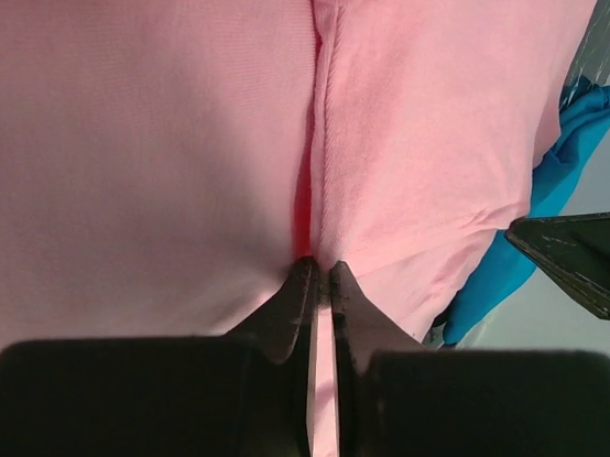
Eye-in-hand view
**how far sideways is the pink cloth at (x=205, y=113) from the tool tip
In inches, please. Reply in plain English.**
To line the gripper up with the pink cloth at (x=205, y=113), it needs to move 1 in to the left.

